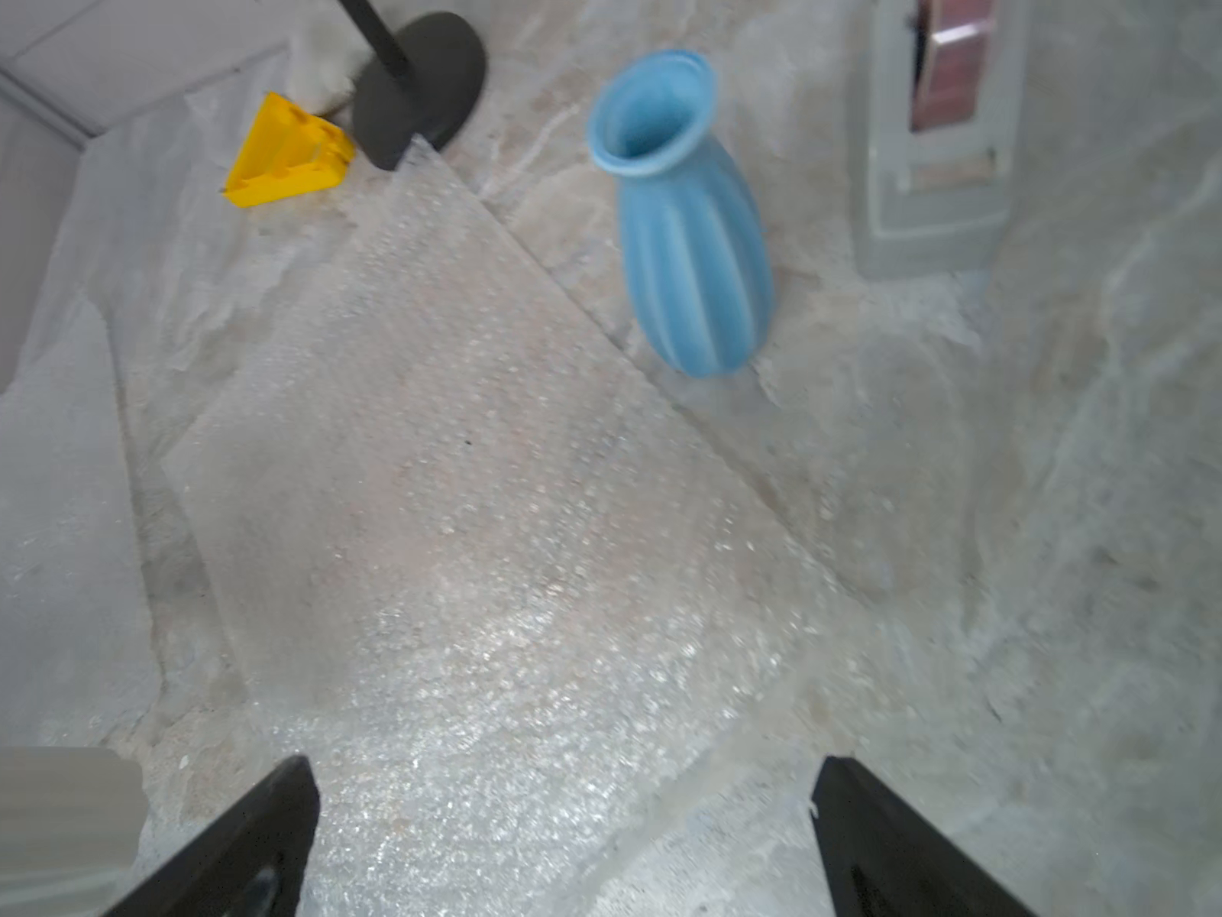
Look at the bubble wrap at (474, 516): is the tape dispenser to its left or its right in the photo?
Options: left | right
right
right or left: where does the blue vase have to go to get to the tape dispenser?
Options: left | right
right
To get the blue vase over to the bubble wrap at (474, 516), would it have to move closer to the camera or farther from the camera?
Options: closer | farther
farther
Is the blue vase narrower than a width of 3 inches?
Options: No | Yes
Yes
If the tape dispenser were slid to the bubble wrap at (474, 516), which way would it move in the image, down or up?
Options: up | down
down
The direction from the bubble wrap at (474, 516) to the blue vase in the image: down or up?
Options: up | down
up
